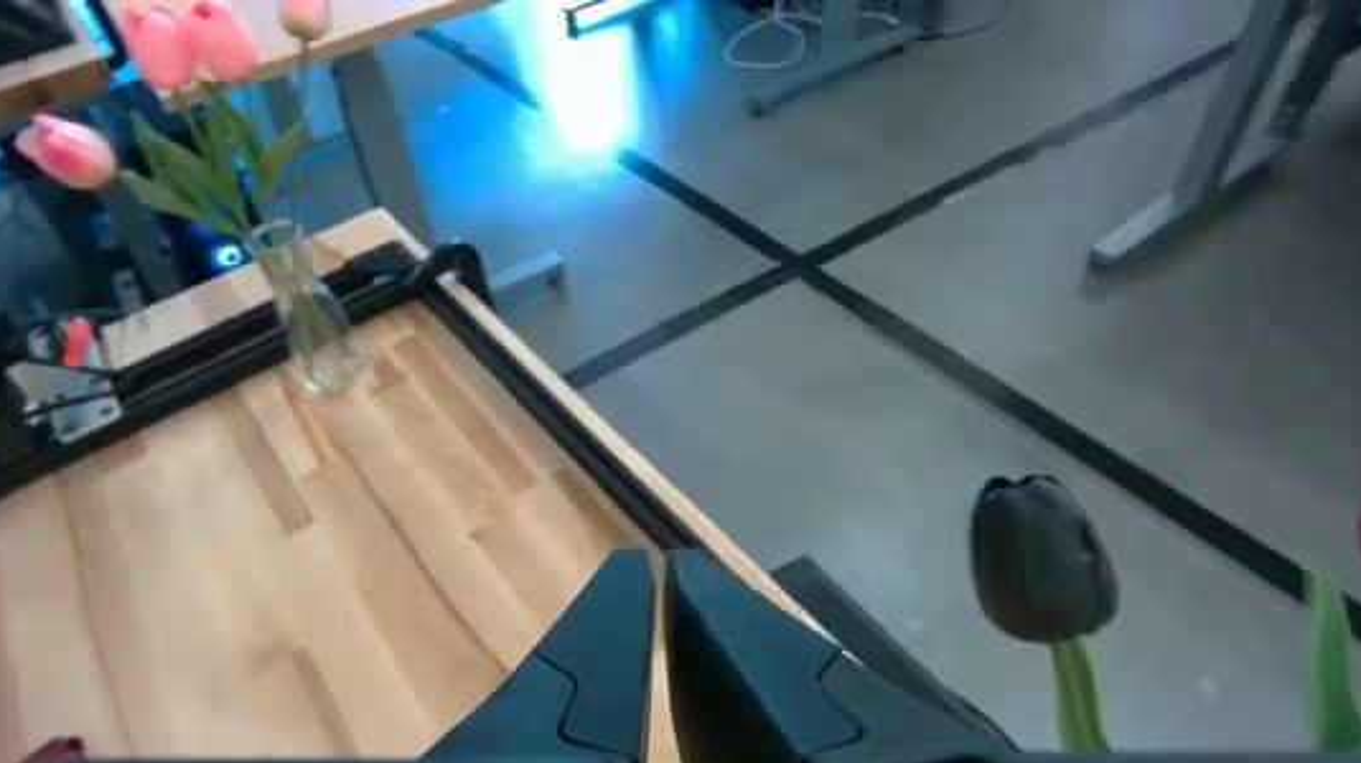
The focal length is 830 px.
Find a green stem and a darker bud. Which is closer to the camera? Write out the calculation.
Green stem: at (1069, 657), depth ≈ 23.0 cm
Darker bud: at (1041, 568), depth ≈ 20.6 cm
Depths: 20.6 < 23.0
Closer to the camera: darker bud
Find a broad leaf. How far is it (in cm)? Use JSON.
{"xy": [1329, 695], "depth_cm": 24.5}
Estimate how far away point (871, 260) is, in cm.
211.4
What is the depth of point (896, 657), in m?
0.843
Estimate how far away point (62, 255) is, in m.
2.365
